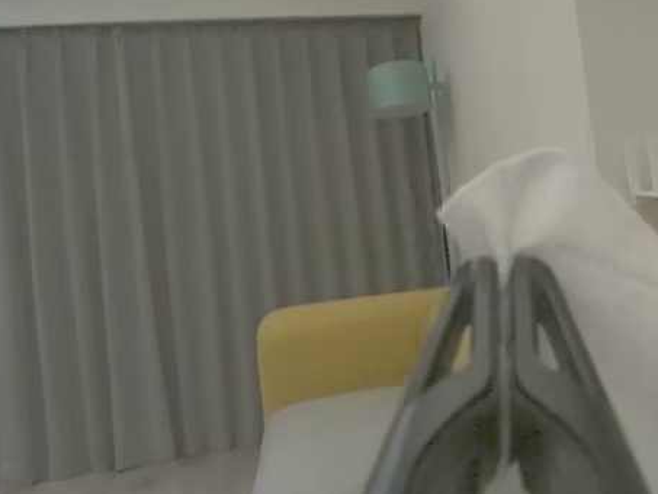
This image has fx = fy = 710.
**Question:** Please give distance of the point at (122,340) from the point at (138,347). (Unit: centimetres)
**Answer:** 7.8 centimetres.

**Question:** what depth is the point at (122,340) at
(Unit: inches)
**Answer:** 141.9 inches.

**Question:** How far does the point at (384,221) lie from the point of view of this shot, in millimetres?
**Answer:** 3717 millimetres.

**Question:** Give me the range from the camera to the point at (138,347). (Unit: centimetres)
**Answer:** 360.8 centimetres.

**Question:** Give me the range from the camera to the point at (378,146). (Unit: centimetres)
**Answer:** 372.4 centimetres.

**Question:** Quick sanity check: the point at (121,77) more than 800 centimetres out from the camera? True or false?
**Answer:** False.

